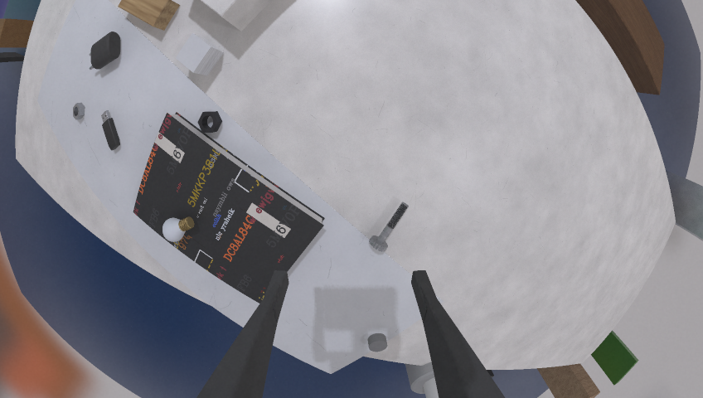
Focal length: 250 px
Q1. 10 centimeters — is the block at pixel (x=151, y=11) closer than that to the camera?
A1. nope

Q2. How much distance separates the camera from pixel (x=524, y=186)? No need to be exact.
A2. approx. 25 centimeters

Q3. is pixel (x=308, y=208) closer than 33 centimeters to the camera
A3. yep

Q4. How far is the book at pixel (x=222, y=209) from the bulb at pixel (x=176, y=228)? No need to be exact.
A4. approx. 5 centimeters

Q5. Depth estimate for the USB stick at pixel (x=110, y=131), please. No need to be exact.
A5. approx. 19 centimeters

